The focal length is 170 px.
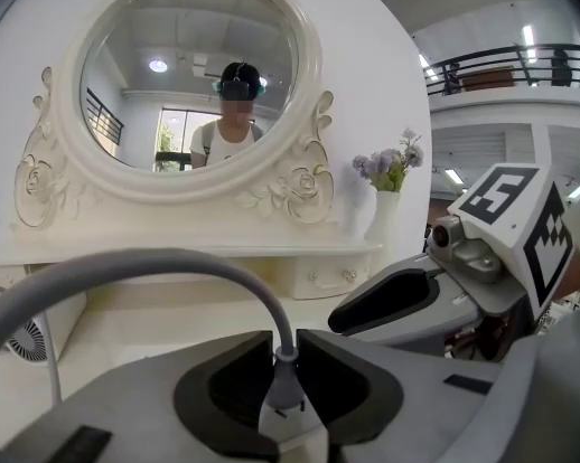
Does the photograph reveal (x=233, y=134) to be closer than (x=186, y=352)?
No

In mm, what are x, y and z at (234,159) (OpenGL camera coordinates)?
(-93, 123, -267)

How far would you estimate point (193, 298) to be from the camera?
0.221 meters

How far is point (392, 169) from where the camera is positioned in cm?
32.3

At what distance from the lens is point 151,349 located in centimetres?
11.4

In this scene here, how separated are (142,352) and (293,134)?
395mm

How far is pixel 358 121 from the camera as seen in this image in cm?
40.6

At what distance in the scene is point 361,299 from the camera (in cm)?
13.9

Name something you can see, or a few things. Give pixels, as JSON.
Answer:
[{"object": "single grey plug", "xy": [280, 380]}]

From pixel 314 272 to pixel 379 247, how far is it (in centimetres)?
13.9

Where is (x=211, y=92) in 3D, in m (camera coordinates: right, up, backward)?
(-0.150, 0.275, -0.260)

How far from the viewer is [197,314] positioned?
18.5 centimetres

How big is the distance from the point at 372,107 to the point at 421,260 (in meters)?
0.514

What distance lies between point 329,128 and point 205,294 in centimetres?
43.3

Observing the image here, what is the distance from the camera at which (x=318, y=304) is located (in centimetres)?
24.5

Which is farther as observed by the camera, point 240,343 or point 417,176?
point 417,176

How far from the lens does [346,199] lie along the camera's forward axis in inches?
17.36

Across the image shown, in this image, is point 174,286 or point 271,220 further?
point 271,220
